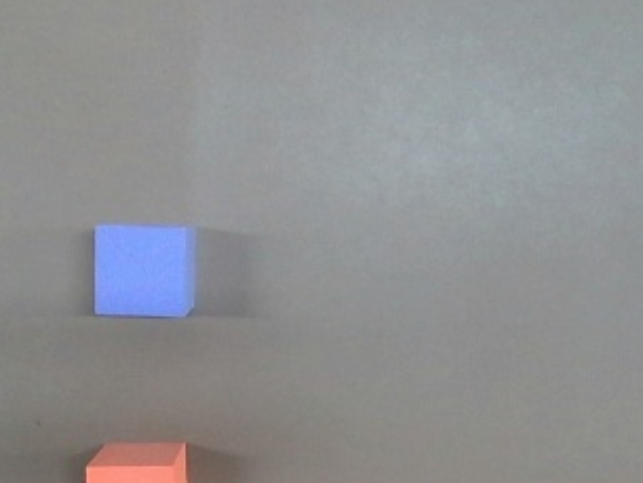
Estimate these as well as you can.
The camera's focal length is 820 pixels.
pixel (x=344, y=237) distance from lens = 60.5 cm
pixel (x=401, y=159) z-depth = 60.4 cm
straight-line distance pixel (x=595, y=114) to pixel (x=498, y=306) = 15.4 cm
